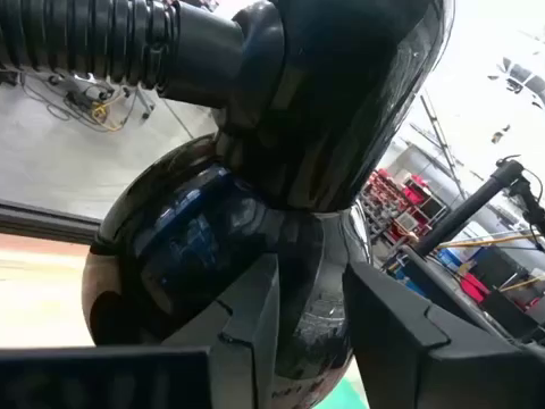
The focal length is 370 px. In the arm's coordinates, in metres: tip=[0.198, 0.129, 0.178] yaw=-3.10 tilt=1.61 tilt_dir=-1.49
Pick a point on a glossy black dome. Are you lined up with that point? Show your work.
Glossy black dome: at (221, 250)
Where the gripper would land if lowered vertically: (306, 280)
Gap right in the image ≈ -0.026 m
Gap up in the image ≈ 0.000 m
Image right, in the arm's axes = (cos(yaw), sin(yaw)) = (cos(-3.10), sin(-3.10)) = (-0.999, -0.042)
Image up, in the arm's axes = (-sin(yaw), cos(yaw)) = (0.042, -0.999)
Move = gap right × image right + gap up × image up = -0.026 × (-0.999, -0.042) + 0.000 × (0.042, -0.999) = (0.026, 0.001) m
Target = tip + move = (0.198, 0.129) + (0.026, 0.001) = (0.224, 0.130) m
Length of the move = √(0.026² + 0.001²) = 0.026 m
Lined up (within 0.02 m)? 0.026 ≥ 0.02, so no
